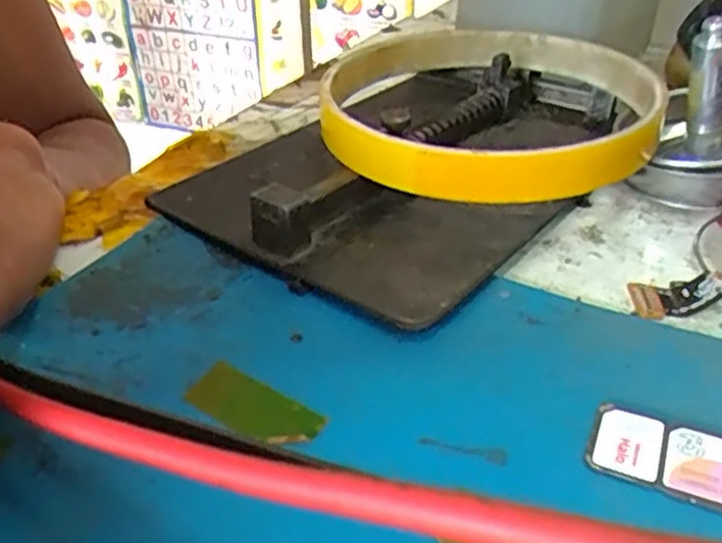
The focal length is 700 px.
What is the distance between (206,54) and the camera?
1640 millimetres

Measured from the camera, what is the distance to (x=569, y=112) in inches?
8.24

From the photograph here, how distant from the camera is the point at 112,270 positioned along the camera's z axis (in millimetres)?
142

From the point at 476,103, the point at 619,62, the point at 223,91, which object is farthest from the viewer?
the point at 223,91

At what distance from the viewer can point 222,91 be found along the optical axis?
5.522 feet

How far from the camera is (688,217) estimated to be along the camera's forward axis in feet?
0.524

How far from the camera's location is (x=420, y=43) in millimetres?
208

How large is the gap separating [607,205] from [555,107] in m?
0.056

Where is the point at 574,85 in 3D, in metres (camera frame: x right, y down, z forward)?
(0.060, -0.052, 0.196)

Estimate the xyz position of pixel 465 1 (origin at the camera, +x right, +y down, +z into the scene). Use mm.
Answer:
(36, -93, 241)

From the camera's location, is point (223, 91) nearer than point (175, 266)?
No

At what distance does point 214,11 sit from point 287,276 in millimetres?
1572

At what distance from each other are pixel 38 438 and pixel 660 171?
0.134 meters

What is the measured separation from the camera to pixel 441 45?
0.686ft

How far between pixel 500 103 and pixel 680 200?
63 mm

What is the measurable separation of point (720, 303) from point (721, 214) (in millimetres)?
33

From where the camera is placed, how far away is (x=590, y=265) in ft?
0.484

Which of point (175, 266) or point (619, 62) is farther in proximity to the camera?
point (619, 62)

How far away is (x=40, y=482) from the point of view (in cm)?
9.9

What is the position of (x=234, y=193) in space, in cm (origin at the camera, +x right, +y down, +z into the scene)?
(-3.0, -1.8, 16.4)

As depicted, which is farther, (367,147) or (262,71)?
(262,71)

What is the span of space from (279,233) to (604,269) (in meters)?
0.068

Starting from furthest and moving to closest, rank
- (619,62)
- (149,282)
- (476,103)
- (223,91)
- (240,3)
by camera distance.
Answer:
(223,91) → (240,3) → (476,103) → (619,62) → (149,282)
